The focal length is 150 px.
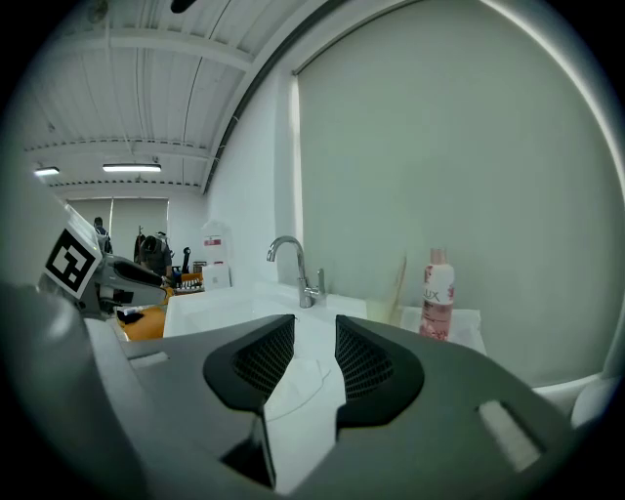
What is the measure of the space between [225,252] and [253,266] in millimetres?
778

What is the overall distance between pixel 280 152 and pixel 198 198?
181.76 inches

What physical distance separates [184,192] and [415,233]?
217.43 inches

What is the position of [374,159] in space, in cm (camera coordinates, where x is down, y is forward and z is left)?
(-34.2, 52.1, -24.5)

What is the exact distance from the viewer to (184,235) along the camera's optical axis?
355.7 centimetres

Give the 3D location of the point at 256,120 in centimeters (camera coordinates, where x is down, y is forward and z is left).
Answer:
(-108.9, 101.8, 50.3)

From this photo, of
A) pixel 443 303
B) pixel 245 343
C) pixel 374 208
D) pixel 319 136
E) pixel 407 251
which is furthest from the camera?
pixel 319 136

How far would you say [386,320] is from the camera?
28.5 cm

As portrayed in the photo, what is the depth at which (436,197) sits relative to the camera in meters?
0.382

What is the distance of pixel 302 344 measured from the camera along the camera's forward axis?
42.9 centimetres

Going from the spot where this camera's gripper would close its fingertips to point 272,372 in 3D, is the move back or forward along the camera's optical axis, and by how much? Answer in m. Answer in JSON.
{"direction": "back", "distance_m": 0.030}

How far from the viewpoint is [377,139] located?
502mm

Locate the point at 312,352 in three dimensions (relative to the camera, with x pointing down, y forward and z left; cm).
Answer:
(33.8, 40.3, 0.5)

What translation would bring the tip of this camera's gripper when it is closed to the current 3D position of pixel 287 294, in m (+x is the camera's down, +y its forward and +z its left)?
(0.169, 0.526, 0.109)

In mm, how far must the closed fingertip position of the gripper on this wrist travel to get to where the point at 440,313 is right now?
265

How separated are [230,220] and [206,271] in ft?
1.983

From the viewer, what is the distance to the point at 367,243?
561 mm

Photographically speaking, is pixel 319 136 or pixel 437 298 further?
pixel 319 136

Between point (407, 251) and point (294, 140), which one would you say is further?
point (294, 140)

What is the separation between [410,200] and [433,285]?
1.101 ft

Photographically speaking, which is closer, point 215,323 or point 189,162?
point 215,323

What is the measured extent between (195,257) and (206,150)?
313.5cm

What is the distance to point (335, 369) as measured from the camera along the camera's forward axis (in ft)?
1.140

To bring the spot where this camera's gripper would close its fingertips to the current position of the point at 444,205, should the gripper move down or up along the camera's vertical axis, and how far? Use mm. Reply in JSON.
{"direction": "up", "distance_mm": 176}

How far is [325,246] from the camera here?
2.353 feet

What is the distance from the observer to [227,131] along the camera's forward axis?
1732mm

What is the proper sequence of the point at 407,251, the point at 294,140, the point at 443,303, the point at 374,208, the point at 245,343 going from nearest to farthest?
the point at 245,343, the point at 443,303, the point at 407,251, the point at 374,208, the point at 294,140
